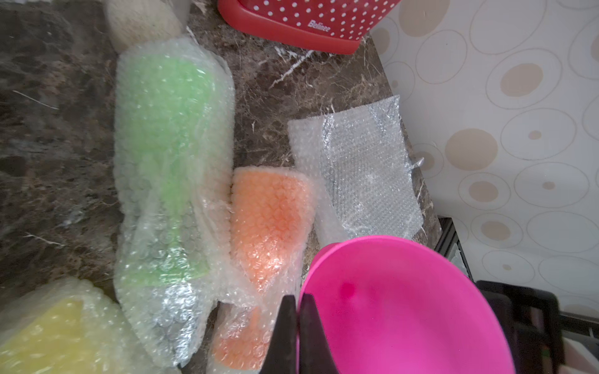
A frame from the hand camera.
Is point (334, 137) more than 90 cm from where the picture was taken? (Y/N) N
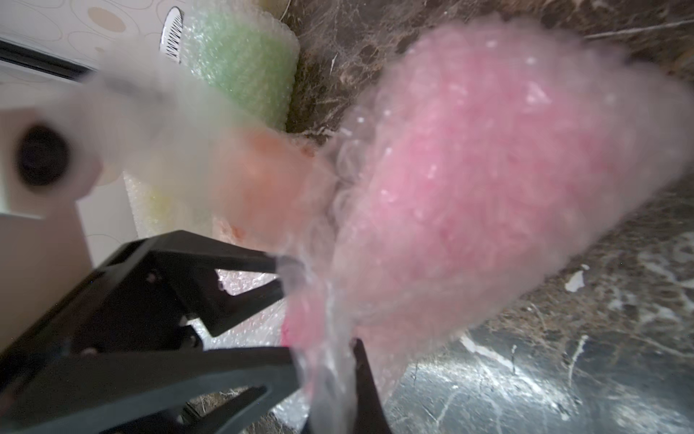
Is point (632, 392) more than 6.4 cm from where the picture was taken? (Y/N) Y
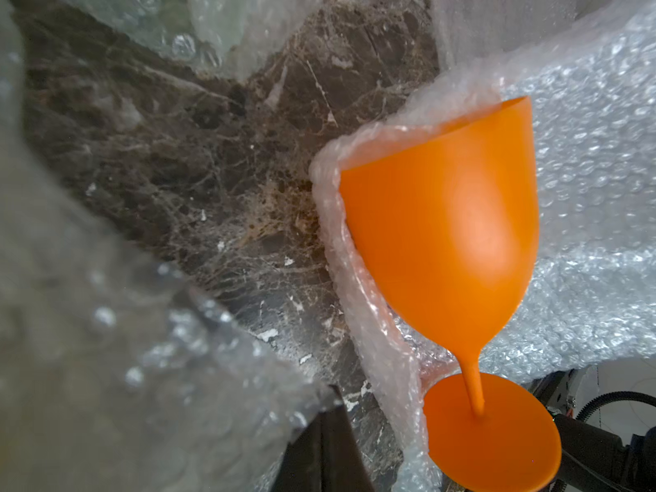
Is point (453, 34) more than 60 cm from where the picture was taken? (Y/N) N
